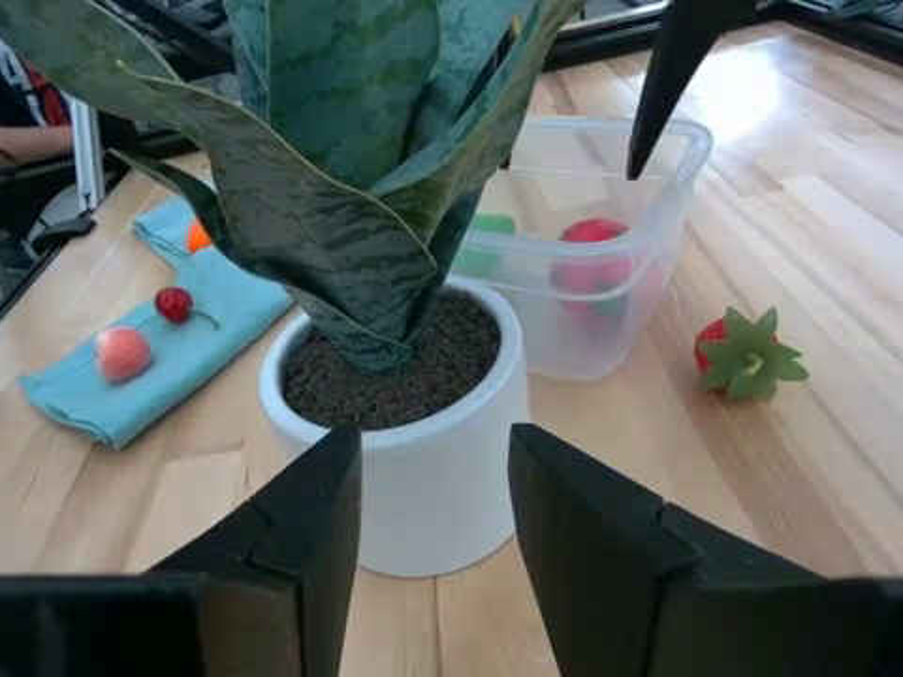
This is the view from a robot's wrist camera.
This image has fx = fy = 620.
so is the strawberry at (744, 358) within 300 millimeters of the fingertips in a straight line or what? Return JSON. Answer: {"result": true}
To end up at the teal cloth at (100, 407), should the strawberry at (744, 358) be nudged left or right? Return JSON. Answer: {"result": "left"}
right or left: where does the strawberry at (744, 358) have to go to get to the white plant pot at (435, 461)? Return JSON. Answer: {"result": "left"}
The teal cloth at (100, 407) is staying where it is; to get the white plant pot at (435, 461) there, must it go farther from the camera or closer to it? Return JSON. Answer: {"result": "farther"}
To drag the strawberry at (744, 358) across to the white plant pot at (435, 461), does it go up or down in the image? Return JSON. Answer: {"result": "down"}
